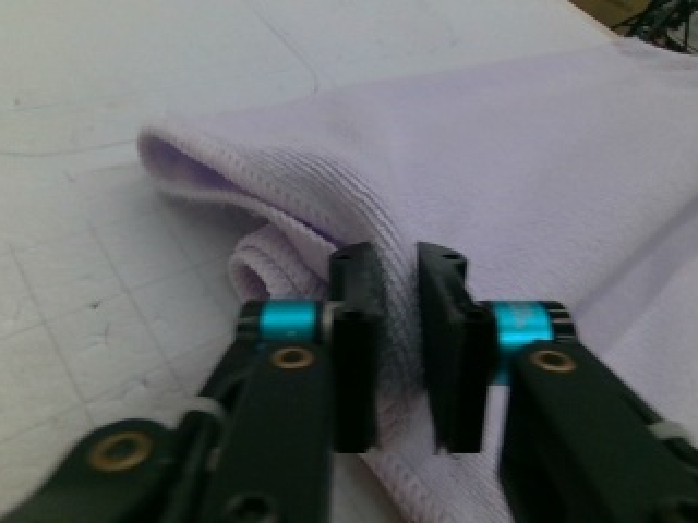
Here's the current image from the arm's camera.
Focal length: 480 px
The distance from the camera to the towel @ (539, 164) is 8 in.
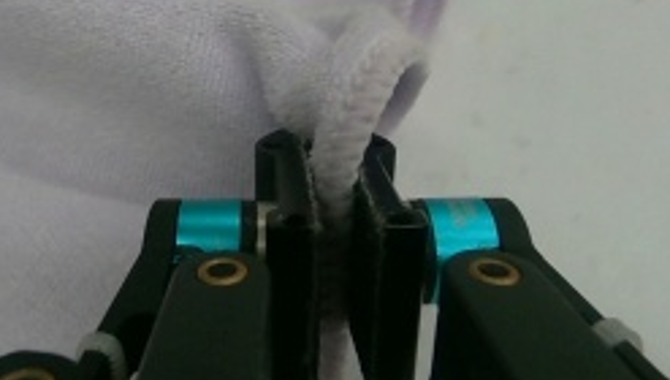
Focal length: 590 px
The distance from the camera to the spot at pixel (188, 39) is 4 in.
